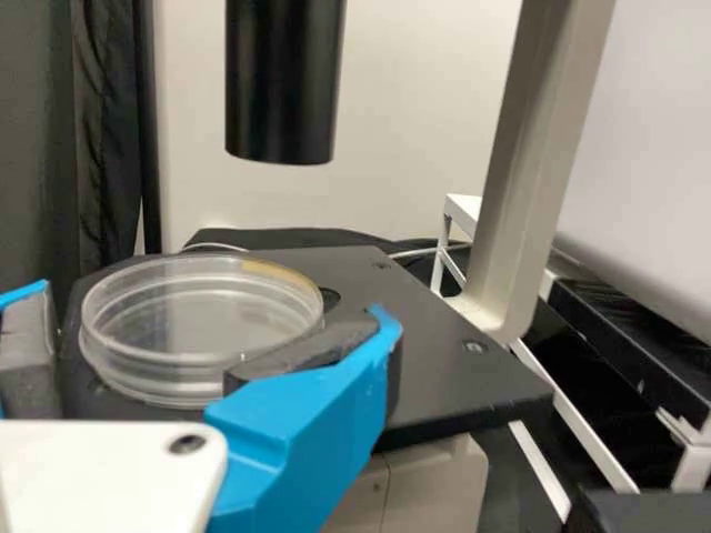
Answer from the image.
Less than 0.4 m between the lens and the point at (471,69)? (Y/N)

N

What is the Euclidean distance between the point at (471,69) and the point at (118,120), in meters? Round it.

Roughly 0.61 m.

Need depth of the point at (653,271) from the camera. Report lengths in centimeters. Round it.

I'd say 32 cm.

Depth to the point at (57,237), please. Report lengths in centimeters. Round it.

Its depth is about 77 cm.

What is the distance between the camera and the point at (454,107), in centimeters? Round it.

Maybe 92 cm.

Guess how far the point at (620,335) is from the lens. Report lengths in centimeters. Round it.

33 cm or so.

